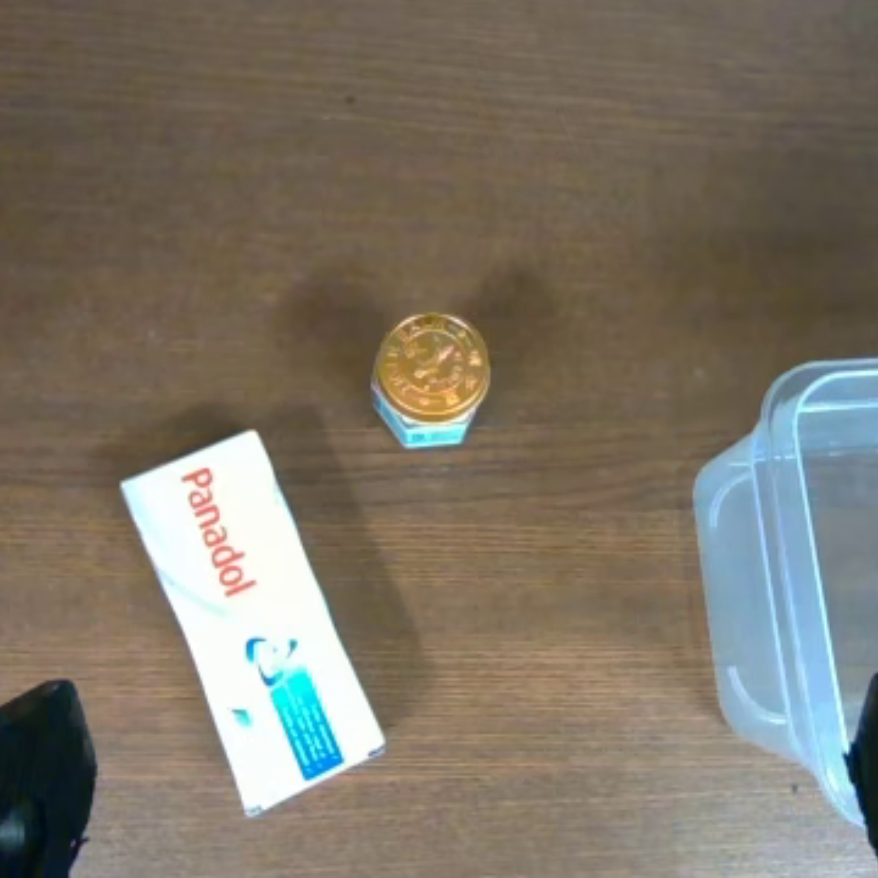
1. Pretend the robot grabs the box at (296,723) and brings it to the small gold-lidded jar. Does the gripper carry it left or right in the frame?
right
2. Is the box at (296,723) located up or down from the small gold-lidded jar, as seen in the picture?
down
